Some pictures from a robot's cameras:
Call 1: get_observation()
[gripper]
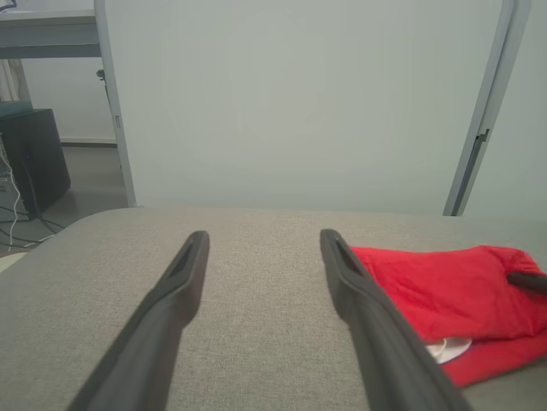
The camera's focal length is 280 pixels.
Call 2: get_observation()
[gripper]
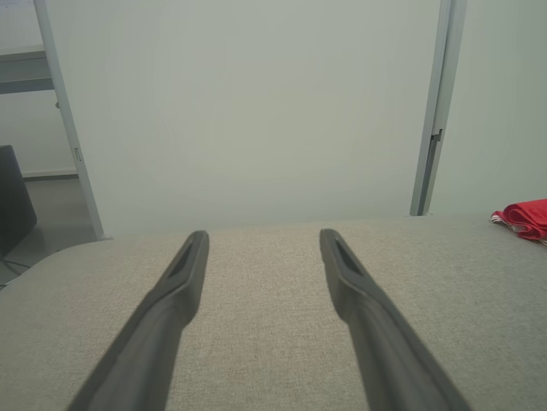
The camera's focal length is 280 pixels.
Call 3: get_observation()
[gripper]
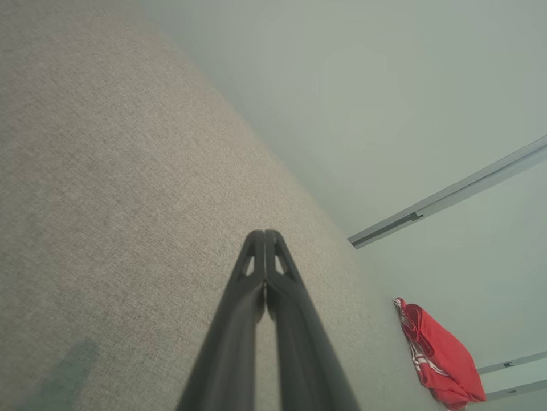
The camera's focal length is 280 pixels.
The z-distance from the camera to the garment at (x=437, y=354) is 512 mm.
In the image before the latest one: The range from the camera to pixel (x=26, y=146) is 2744 mm.
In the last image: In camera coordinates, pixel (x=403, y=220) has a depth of 932 mm.
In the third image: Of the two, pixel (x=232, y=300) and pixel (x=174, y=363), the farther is pixel (x=174, y=363).
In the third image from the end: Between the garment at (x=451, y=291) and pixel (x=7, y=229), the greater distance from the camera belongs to pixel (x=7, y=229).
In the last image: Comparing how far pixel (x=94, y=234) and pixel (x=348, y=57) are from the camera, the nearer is pixel (x=94, y=234).
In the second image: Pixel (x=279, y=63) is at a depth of 733 mm.
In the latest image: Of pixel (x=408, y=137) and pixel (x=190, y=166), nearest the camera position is pixel (x=190, y=166).
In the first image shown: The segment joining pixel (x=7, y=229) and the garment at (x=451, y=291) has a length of 1690 mm.
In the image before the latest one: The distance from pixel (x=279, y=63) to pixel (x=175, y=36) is 264 mm.
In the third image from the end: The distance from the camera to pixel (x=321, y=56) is 723 mm.
